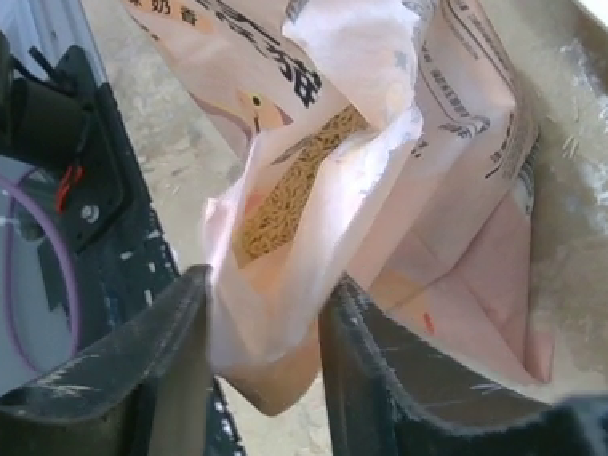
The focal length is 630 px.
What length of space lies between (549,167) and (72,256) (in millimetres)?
352

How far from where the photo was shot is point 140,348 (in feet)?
0.303

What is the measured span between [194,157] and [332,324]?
0.325 m

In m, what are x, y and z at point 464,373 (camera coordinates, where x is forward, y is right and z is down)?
(0.087, 0.022, 0.020)

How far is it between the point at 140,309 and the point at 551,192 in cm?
26.6

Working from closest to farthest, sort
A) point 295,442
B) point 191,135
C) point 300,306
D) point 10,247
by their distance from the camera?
point 300,306, point 295,442, point 191,135, point 10,247

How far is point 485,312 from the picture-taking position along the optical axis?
9.47 inches

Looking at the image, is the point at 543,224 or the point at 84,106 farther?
the point at 84,106

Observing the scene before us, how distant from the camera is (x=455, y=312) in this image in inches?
9.56

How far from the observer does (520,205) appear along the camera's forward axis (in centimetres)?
24.3

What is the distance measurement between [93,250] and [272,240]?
35.7 cm

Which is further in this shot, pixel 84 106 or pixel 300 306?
pixel 84 106

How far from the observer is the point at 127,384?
0.259 feet

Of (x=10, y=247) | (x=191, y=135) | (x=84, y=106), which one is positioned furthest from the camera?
(x=10, y=247)

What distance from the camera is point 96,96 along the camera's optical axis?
0.510 metres

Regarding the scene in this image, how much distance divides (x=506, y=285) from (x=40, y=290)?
0.382 metres

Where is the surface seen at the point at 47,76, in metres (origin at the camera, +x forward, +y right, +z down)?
(0.577, -0.243, -0.144)

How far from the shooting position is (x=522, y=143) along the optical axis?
0.732 ft

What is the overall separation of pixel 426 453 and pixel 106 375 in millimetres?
51

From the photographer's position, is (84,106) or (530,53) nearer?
(530,53)

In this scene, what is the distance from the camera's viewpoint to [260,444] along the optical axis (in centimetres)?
33.3

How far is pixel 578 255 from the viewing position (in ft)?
0.835

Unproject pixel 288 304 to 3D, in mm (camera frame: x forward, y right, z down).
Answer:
(128, -3, 15)
